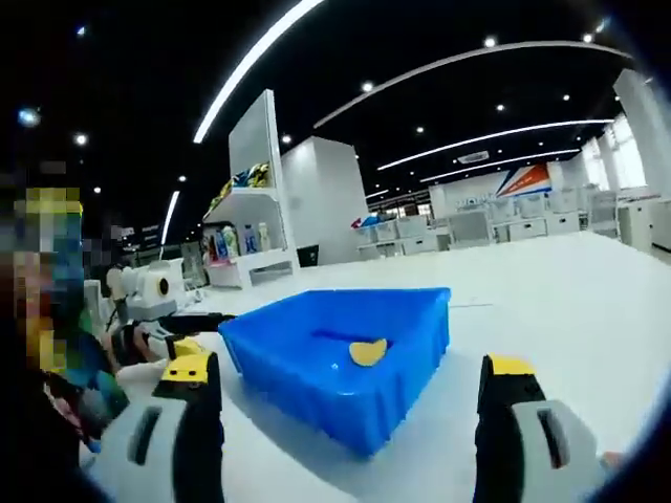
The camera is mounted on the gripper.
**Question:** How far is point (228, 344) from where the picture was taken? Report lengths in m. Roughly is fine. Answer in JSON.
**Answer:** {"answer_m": 0.2}

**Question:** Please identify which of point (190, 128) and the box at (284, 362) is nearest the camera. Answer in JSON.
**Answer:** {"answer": "box at (284, 362)"}

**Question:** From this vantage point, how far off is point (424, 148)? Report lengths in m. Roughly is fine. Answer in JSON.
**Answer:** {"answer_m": 4.6}

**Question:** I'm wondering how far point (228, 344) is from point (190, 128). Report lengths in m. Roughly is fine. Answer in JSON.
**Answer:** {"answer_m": 3.3}

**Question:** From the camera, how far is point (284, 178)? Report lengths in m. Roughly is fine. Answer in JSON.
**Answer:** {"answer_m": 3.4}

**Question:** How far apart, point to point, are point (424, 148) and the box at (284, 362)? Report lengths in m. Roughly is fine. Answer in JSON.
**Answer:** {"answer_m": 5.5}

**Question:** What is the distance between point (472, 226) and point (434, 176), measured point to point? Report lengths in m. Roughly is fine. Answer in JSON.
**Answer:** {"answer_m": 4.2}

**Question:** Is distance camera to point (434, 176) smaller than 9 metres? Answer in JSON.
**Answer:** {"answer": true}

